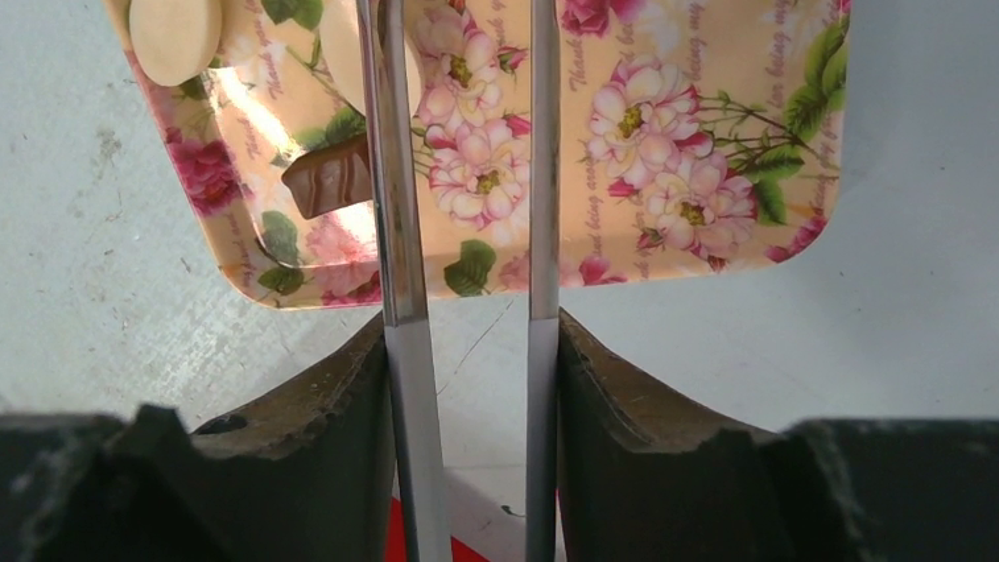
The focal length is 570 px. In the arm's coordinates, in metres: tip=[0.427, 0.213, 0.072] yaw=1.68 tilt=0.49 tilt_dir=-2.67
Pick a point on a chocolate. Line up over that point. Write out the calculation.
Chocolate: at (327, 180)
Where the gripper would land: (471, 314)
Offset right in the picture ~ -0.058 m
Offset up in the picture ~ 0.020 m
Picture right, in the arm's axes = (cos(yaw), sin(yaw)) = (cos(1.68), sin(1.68)) = (-0.109, 0.994)
Picture up, in the arm's axes = (-sin(yaw), cos(yaw)) = (-0.994, -0.109)
Move = offset right * picture right + offset up * picture up = -0.058 * (-0.109, 0.994) + 0.020 * (-0.994, -0.109) = (-0.014, -0.060) m
Target = tip + move = (0.427, 0.213) + (-0.014, -0.060) = (0.413, 0.153) m
Length of the move = sqrt((-0.014)**2 + (-0.060)**2) = 0.062 m
Already lined up (within 0.02 m)? 0.062 >= 0.02, so no
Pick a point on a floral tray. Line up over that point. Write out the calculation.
Floral tray: at (705, 13)
Where the gripper would land: (471, 314)
Offset right in the picture ~ 0.058 m
Offset up in the picture ~ 0.070 m
Picture right, in the arm's axes = (cos(yaw), sin(yaw)) = (cos(1.68), sin(1.68)) = (-0.109, 0.994)
Picture up, in the arm's axes = (-sin(yaw), cos(yaw)) = (-0.994, -0.109)
Move = offset right * picture right + offset up * picture up = 0.058 * (-0.109, 0.994) + 0.070 * (-0.994, -0.109) = (-0.076, 0.050) m
Target = tip + move = (0.427, 0.213) + (-0.076, 0.050) = (0.351, 0.263) m
Length of the move = sqrt((-0.076)**2 + 0.050**2) = 0.091 m
Already lined up (within 0.02 m)? 0.091 >= 0.02, so no
